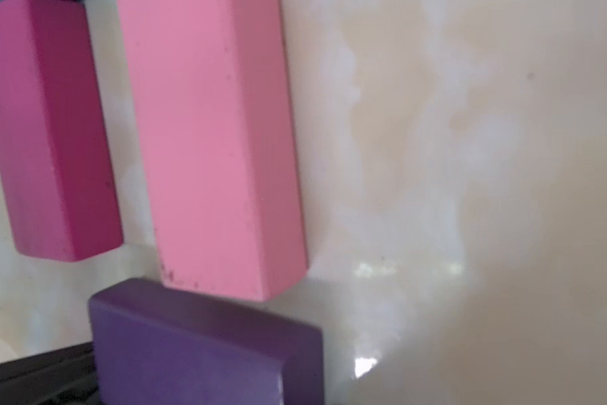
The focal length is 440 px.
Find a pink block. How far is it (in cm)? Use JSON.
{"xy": [200, 10], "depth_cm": 7.5}
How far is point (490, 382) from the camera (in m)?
0.08
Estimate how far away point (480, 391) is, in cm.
8.0
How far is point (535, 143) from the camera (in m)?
0.07
